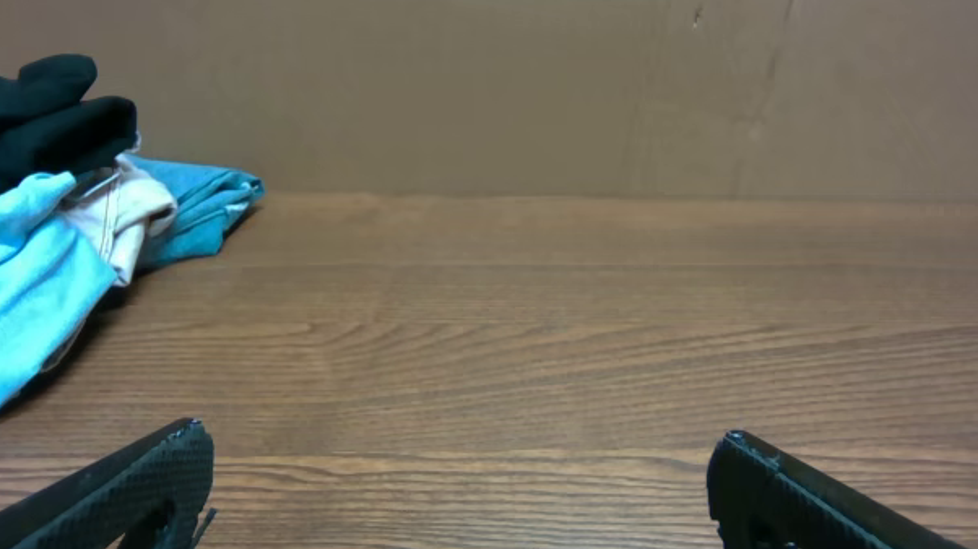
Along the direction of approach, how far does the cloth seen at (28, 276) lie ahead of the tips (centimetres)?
22.0
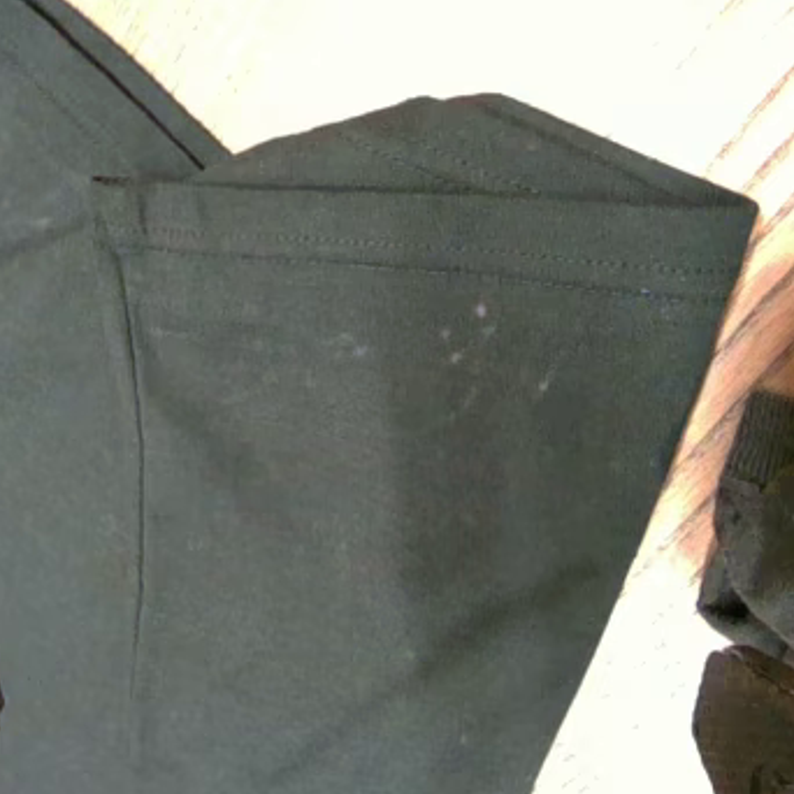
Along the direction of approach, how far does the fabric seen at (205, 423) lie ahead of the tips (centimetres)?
13.3
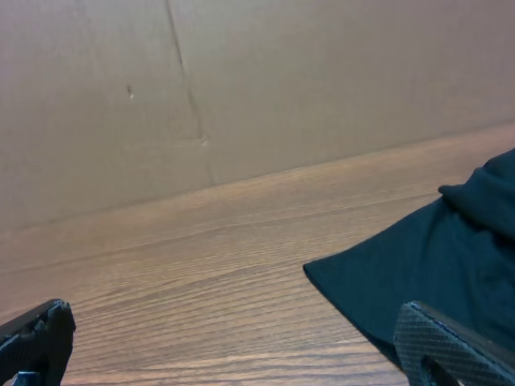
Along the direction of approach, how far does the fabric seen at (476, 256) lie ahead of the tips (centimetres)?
19.2
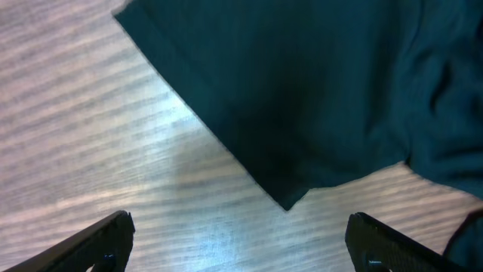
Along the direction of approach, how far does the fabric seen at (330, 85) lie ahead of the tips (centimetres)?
7.3
